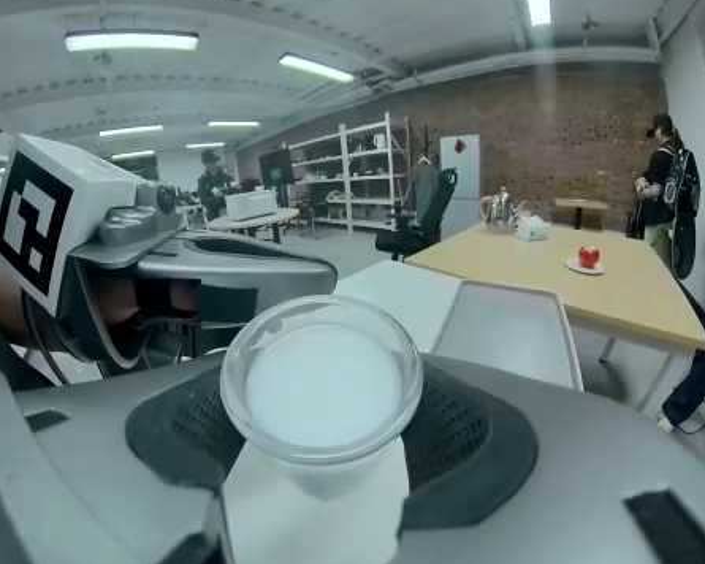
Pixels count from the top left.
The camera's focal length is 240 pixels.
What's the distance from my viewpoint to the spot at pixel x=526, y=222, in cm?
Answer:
102.9 centimeters
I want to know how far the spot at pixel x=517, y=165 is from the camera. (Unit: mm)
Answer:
2787 millimeters
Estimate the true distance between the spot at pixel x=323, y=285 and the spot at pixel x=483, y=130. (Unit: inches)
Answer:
157.0 inches
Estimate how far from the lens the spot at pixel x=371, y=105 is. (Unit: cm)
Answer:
375.2 centimeters
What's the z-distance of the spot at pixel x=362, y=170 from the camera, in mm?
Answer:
4167 millimeters
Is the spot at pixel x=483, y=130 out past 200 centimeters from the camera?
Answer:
yes
